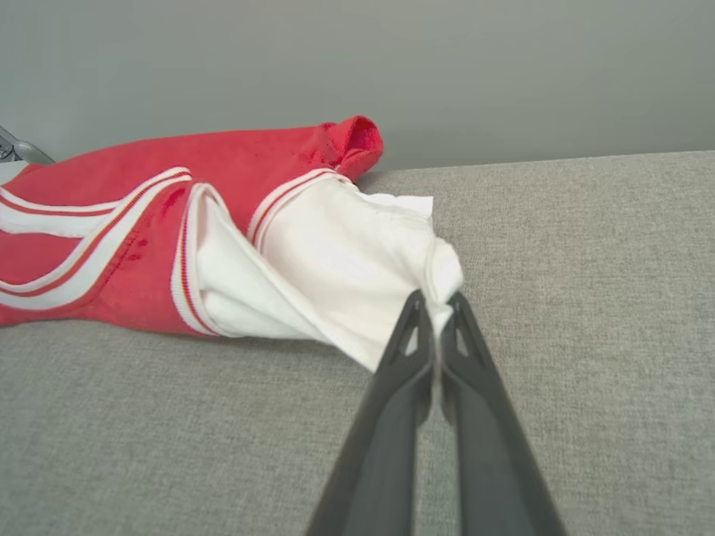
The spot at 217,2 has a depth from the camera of 38cm.
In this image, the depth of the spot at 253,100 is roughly 47cm.
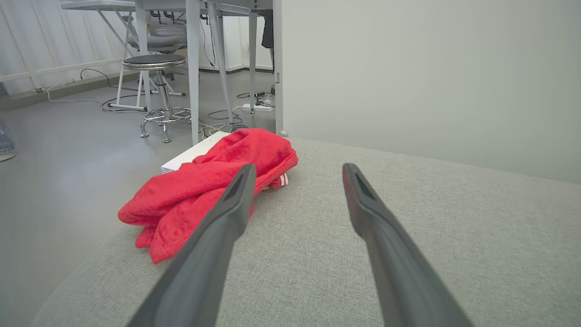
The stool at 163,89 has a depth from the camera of 131cm.
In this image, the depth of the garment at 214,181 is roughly 27cm.
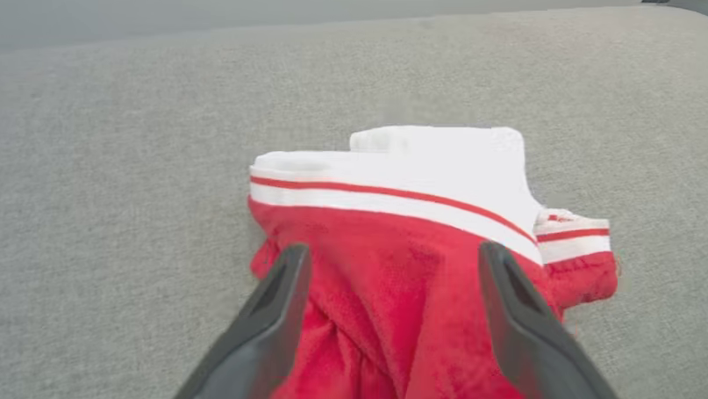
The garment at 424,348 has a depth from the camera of 15cm.
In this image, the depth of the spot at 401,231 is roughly 17cm.
